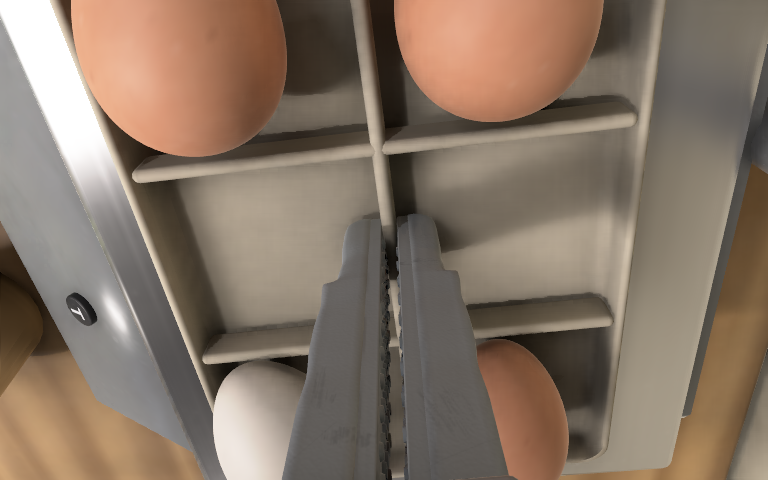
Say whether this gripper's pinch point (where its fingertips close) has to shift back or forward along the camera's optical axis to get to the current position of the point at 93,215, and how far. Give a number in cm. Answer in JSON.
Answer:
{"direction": "forward", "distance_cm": 2.5}

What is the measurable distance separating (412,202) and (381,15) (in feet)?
0.175

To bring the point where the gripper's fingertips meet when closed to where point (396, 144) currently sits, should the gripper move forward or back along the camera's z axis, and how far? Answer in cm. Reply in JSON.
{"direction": "back", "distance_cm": 2.7}

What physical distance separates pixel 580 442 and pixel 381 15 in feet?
0.561

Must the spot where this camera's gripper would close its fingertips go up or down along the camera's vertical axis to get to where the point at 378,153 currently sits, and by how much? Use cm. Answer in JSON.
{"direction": "up", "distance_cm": 2.3}

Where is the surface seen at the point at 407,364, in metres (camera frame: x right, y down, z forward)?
(0.004, 0.023, 0.100)

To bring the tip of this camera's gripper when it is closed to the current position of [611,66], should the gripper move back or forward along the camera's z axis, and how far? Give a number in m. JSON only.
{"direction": "back", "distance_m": 0.024}

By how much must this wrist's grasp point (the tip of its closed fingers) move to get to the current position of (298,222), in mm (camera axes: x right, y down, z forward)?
(-29, -6, -1)

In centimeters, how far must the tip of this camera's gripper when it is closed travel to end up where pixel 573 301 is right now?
6.4

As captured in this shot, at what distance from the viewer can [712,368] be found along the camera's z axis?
372 millimetres

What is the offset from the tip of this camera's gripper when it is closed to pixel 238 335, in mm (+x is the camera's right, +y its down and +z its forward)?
(-52, 32, 18)

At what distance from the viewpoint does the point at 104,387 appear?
0.311 metres

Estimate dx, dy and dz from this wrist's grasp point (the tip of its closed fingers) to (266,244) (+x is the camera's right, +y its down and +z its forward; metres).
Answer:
(-0.039, 0.001, 0.003)

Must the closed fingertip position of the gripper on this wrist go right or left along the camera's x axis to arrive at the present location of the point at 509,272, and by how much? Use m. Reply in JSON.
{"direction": "right", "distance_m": 0.038}

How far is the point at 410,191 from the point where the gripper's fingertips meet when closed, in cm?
1.7

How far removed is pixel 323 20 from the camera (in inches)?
5.43

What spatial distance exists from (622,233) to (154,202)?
136 mm

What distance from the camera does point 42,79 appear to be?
169 millimetres

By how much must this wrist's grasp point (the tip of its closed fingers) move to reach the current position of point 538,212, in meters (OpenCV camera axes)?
(0.044, -0.009, -0.002)

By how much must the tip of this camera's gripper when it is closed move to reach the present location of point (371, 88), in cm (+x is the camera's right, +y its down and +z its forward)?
(-0.6, -3.8, -3.4)
